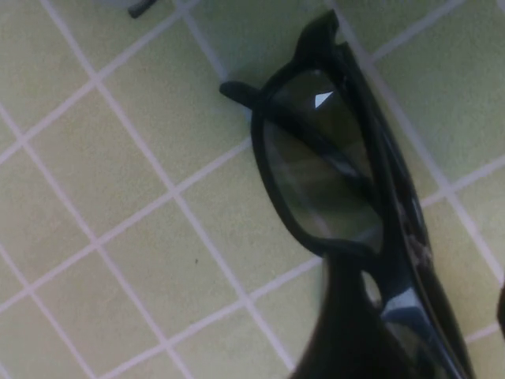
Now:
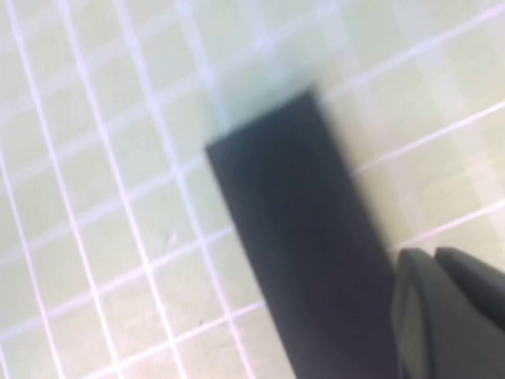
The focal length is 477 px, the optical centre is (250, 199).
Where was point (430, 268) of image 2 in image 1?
on the gripper
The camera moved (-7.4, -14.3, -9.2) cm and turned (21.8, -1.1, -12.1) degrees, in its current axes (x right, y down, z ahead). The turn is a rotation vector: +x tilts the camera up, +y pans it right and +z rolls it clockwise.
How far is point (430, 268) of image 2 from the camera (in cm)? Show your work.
Match in image 1: it moves with the camera, so can't triangulate
Depth by eye ~ 10.4 cm
